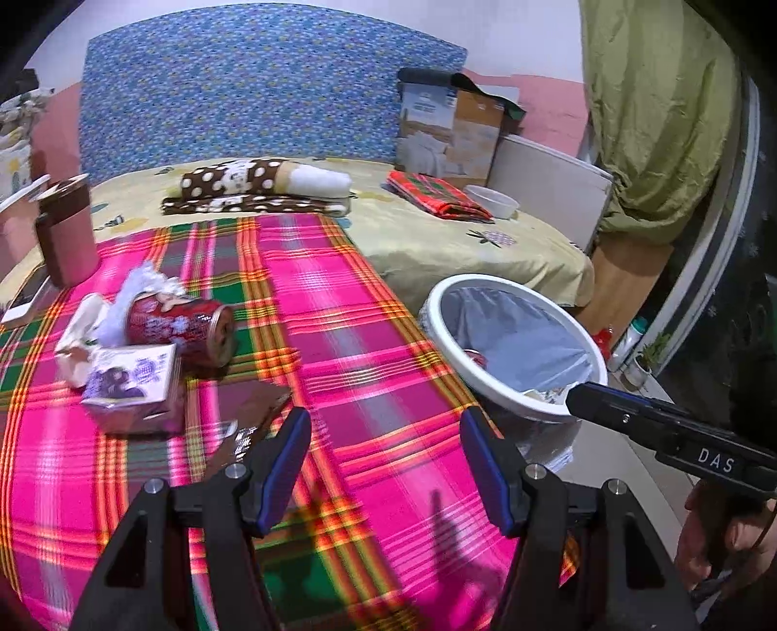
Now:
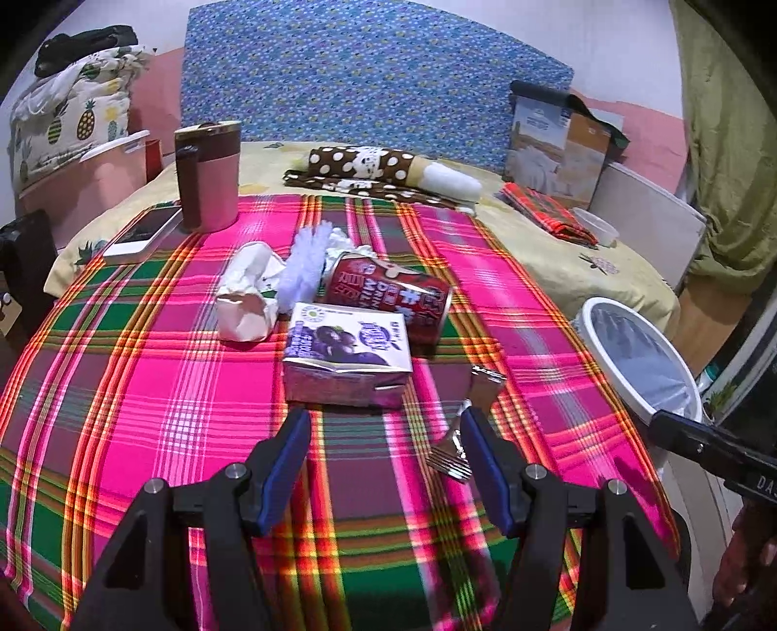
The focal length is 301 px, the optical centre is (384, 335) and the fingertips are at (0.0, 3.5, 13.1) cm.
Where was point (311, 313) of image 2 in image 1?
[105, 357]
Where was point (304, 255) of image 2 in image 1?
[120, 301]
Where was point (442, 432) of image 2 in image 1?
[214, 453]
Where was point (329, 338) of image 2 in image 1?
[112, 378]
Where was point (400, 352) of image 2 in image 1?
[159, 383]
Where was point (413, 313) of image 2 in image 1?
[184, 341]
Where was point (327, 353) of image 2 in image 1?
[109, 391]
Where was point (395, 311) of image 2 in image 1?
[169, 342]
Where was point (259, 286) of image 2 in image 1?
[88, 336]
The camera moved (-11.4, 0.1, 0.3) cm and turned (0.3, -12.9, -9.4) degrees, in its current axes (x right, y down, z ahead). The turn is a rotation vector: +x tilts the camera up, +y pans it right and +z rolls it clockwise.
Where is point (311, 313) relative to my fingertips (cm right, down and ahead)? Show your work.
Same point in image 1: (105, 357)
Lens distortion: too large to triangulate
Depth ≈ 17.7 cm
Right of the camera = (x - centre x) * depth / focal length = (311 - 384) * 17.7 / 301 = -4.3 cm
Down from the camera = (y - centre y) * depth / focal length = (313 - 335) * 17.7 / 301 = -1.3 cm
From the fingertips = (right, down, depth) - fingertips = (-4.3, -1.3, 17.7) - (0.0, 3.5, 13.1) = (-4.3, -4.8, 4.6) cm
Between the fingers? no
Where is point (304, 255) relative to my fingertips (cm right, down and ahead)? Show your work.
Same point in image 1: (120, 301)
Lens distortion: too large to triangulate
Depth ≈ 23.8 cm
Right of the camera ≈ -6.6 cm
Down from the camera ≈ -6.7 cm
From the fingertips = (right, down, depth) - fingertips = (-6.6, -6.7, 23.8) - (0.0, 3.5, 13.1) = (-6.6, -10.2, 10.7) cm
Between the fingers? no
